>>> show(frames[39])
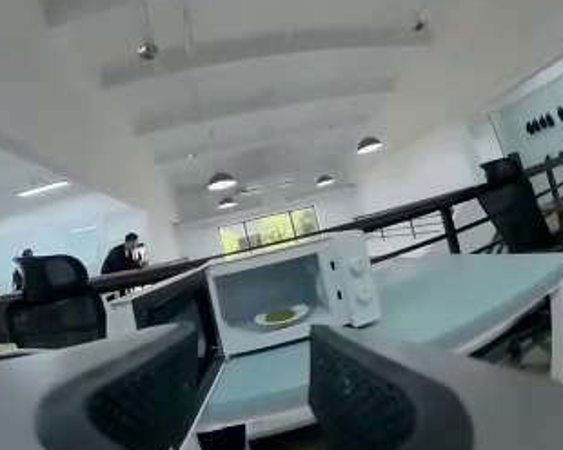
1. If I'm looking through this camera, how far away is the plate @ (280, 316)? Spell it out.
Seventy-nine centimetres.
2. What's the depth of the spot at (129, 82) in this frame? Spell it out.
Three hundred twenty-two centimetres.
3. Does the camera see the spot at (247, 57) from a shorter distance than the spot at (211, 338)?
No.
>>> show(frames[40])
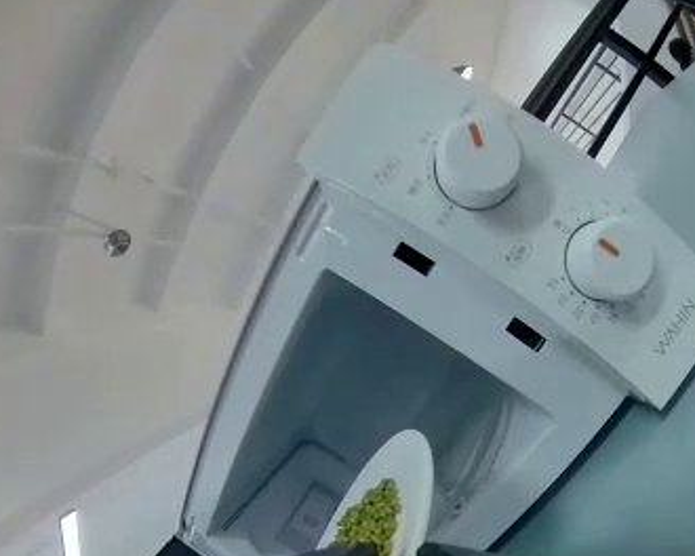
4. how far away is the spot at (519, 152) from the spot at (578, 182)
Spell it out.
Three centimetres.
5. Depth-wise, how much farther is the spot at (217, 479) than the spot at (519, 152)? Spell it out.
Nine centimetres.
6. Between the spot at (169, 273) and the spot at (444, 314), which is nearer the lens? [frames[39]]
The spot at (444, 314).
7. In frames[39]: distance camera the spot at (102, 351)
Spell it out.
Six centimetres.
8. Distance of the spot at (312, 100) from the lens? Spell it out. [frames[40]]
Four hundred twenty-five centimetres.
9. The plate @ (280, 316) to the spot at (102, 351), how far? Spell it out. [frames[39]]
Seventy-six centimetres.
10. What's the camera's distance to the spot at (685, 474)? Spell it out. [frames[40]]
Nine centimetres.
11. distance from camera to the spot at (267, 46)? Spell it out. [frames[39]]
Three hundred fifty centimetres.
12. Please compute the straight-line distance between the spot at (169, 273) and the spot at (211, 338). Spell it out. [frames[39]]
Sixty-two centimetres.
